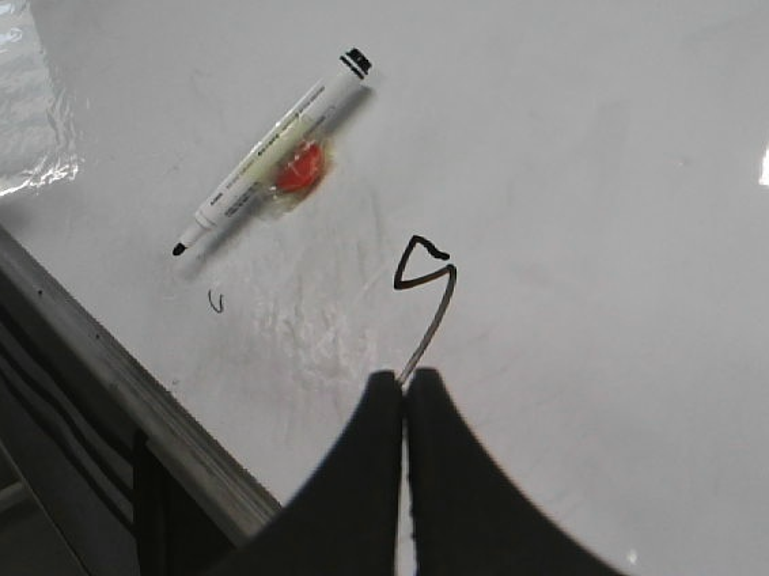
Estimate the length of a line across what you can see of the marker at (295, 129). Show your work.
Real size ≈ 13.1 cm
Edge pixels: (193, 242), (363, 55)
Size in pixels = sqrt((363 - 193)^2 + (242 - 55)^2) = 253 px
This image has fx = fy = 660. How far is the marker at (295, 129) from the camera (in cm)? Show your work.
Distance from the camera = focal length * real size / size in pixels = 660 * 13.1 / 253 = 34.2 cm
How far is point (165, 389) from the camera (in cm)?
33.6
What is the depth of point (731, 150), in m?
0.26
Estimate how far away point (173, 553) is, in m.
0.54
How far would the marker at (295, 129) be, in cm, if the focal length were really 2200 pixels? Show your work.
Distance from the camera = focal length * real size / size in pixels = 2200 * 13.1 / 253 = 113.9 cm
